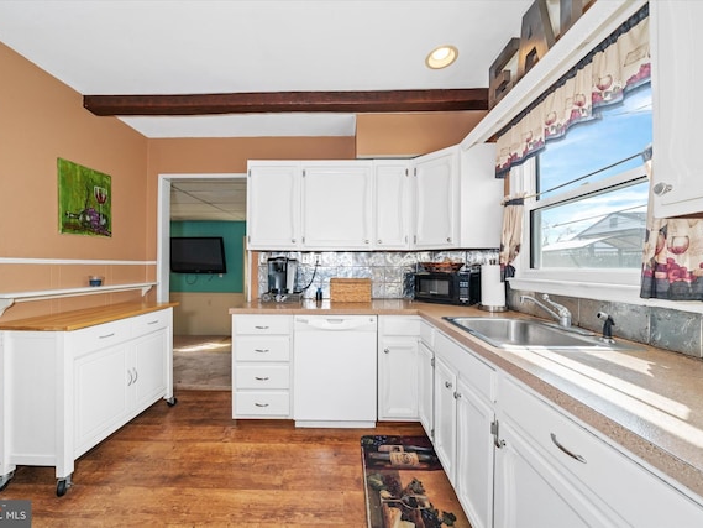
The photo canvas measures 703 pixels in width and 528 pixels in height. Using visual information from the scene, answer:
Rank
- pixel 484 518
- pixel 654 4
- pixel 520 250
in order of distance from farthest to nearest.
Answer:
pixel 520 250
pixel 484 518
pixel 654 4

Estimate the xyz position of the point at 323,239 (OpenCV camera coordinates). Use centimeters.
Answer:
(-25, -21, 271)

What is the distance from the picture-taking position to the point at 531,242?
2090 mm

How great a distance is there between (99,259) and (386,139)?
99.9 inches

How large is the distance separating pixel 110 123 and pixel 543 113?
322 centimetres

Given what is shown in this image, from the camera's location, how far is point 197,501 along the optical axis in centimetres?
163

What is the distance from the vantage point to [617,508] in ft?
2.21

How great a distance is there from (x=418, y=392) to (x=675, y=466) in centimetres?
185

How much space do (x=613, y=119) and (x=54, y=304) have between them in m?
3.32

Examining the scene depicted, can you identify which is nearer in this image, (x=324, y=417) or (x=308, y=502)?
(x=308, y=502)

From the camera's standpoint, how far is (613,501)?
0.68 m

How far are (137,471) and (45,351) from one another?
0.85 metres

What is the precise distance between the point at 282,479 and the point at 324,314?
101cm

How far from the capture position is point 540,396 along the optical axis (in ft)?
3.11

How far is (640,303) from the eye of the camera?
1266 mm

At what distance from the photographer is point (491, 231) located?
2.38 m

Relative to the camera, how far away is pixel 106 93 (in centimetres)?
239

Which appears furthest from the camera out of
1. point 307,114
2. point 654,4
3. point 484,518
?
point 307,114

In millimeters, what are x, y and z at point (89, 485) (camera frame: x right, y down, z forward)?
(-1435, 1209, 1719)

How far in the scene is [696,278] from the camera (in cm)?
98

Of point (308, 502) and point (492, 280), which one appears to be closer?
point (308, 502)

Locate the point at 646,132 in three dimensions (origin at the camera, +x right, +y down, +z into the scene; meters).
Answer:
(1.15, -0.51, 1.30)

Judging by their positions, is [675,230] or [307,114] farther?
[307,114]
